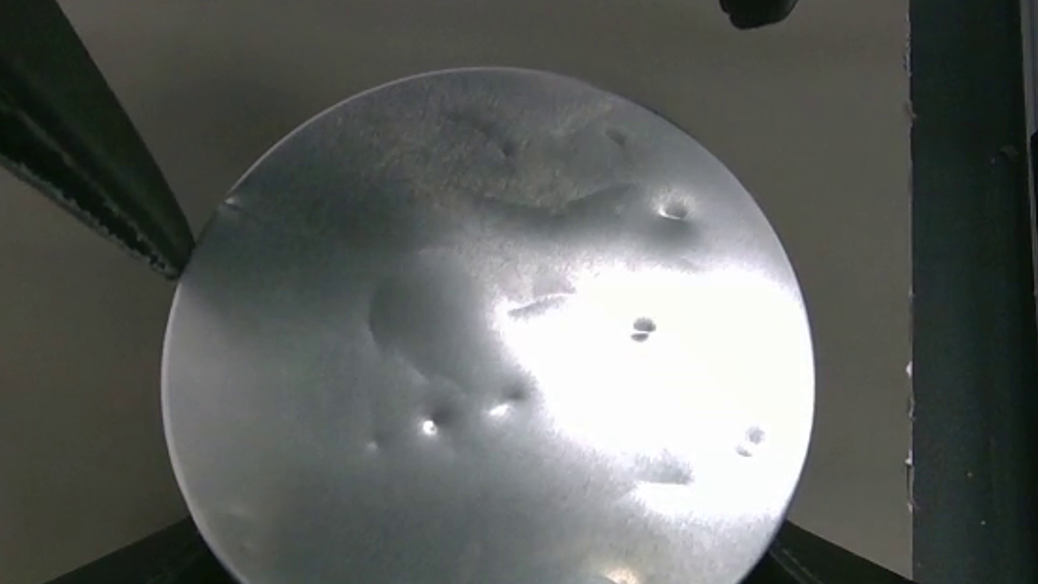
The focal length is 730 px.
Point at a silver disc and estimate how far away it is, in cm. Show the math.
Location: (489, 377)
Edges: (163, 380), (812, 380)
Apparent size = 812 − 163 = 649 px
Physical size ≈ 8.0 cm
Depth = focal length × physical size / apparent size = 730 × 8.0 / 649 = 9.0 cm
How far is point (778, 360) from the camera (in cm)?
9.1
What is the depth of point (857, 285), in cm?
16.3
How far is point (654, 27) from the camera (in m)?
0.18
